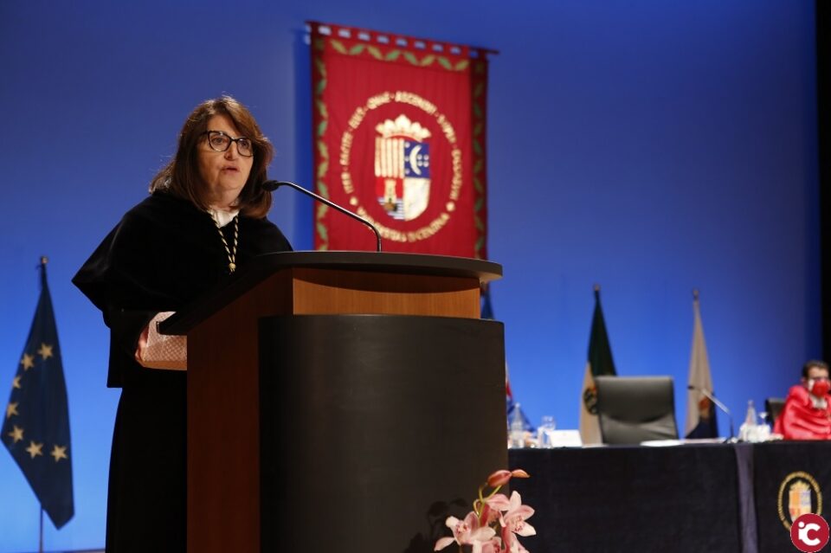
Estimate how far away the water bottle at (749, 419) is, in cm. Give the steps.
Opposite edges: (751, 399), (747, 441)
Real size ≈ 21.8 cm
Apparent size = √((751 - 747)² + (441 - 399)²) = 42 px
Focal length ≈ 990 px
Depth = focal length · real size / apparent size = 990 · 21.8 / 42 = 513.9 cm
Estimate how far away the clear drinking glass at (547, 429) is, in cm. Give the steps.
Opposite edges: (549, 415), (542, 447)
Real size ≈ 15.4 cm
Apparent size = √((549 - 542)² + (447 - 415)²) = 33 px
Depth = focal length · real size / apparent size = 990 · 15.4 / 33 = 462.0 cm
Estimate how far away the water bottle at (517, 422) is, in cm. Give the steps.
Opposite edges: (517, 403), (516, 448)
Real size ≈ 22.9 cm
Apparent size = √((517 - 516)² + (448 - 403)²) = 45 px
Depth = focal length · real size / apparent size = 990 · 22.9 / 45 = 503.8 cm
